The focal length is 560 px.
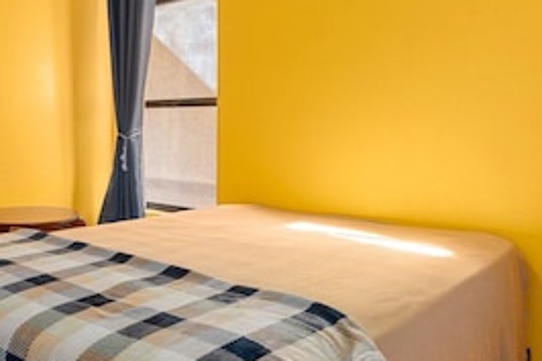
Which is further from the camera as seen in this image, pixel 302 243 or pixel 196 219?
pixel 196 219

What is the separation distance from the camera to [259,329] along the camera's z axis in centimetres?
123

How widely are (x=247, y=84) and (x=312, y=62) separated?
0.40 meters

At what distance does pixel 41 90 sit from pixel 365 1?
6.30ft

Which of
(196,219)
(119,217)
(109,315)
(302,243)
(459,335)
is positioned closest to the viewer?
(109,315)

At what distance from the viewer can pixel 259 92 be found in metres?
3.02

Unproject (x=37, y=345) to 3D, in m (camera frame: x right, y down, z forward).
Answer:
(-0.51, 0.36, 1.17)

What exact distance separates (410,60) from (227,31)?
3.36ft

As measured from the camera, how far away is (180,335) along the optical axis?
1.17m

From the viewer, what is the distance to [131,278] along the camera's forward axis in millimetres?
1541

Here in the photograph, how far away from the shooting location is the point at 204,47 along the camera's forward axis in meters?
3.38

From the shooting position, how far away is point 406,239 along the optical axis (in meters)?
2.28

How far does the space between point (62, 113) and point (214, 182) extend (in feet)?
3.51

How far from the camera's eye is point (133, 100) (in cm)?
330

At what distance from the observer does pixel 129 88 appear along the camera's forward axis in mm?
3302

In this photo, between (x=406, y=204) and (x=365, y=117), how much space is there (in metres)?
0.42

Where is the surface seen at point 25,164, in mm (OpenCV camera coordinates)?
(-1492, -91, 3167)

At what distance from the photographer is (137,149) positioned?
334 centimetres

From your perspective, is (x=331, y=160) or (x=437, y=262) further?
(x=331, y=160)

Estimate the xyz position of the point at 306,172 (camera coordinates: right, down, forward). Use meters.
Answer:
(0.15, -0.05, 2.92)

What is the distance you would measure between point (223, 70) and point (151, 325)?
2146 mm

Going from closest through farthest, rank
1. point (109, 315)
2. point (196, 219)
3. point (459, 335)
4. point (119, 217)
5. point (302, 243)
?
point (109, 315)
point (459, 335)
point (302, 243)
point (196, 219)
point (119, 217)
